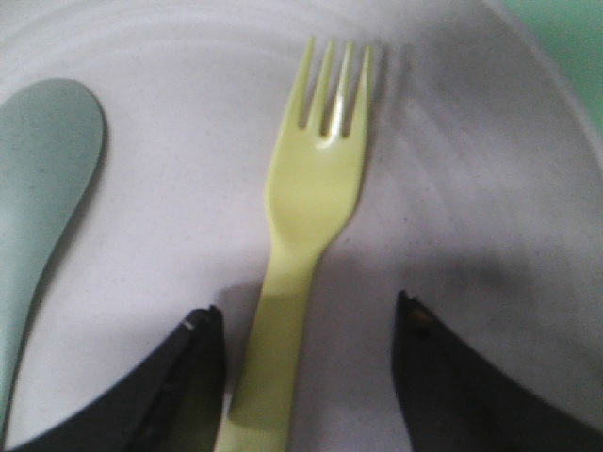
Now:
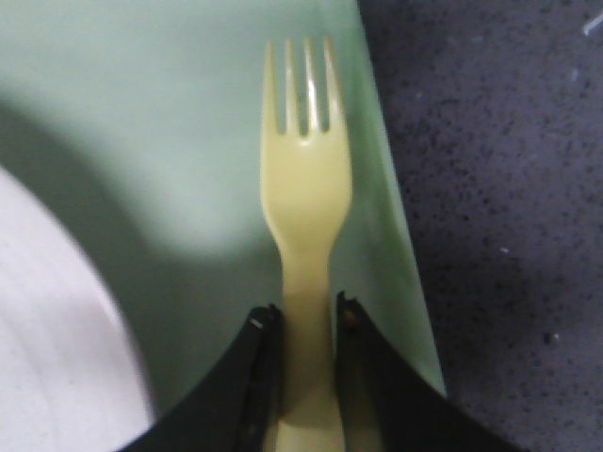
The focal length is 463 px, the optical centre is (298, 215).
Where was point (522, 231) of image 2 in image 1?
out of view
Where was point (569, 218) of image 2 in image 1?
out of view
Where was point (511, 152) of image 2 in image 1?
out of view
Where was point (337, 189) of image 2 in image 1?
moved
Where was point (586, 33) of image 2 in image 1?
out of view
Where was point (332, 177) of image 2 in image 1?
moved
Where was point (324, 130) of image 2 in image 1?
moved
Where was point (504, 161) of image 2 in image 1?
out of view
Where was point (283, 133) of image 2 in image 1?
moved
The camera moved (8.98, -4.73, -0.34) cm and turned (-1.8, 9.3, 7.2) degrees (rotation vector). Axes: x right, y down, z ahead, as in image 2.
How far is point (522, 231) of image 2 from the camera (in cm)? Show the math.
Match in image 1: out of view, so can't triangulate
Depth ≈ 15.4 cm
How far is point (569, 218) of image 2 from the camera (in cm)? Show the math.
Match in image 1: out of view, so can't triangulate
Depth ≈ 15.5 cm
